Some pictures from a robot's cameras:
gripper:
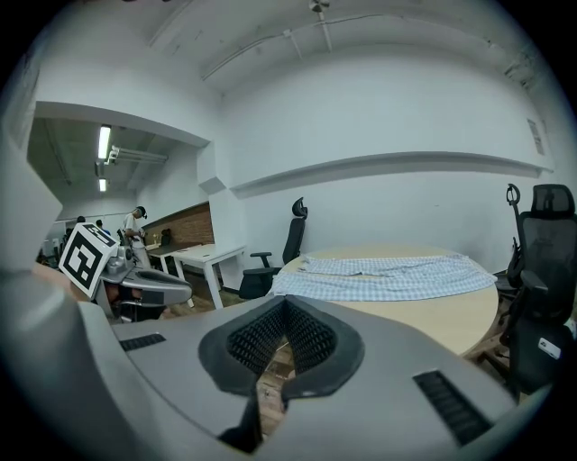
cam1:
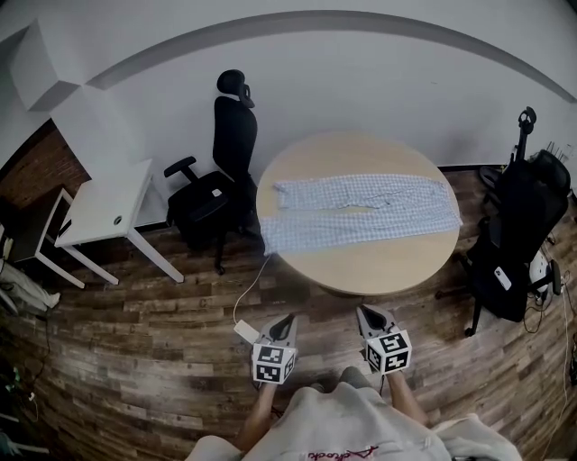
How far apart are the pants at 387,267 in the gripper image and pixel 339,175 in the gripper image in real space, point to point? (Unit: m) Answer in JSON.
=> {"value_m": 1.0}
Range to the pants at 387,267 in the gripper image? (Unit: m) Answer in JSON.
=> {"value_m": 0.5}
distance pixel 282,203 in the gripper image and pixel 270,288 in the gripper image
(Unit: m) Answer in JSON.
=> {"value_m": 0.9}
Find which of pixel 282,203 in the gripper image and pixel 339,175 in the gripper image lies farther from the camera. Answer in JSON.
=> {"value": "pixel 282,203 in the gripper image"}
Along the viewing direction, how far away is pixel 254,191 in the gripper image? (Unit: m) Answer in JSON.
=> {"value_m": 1.7}
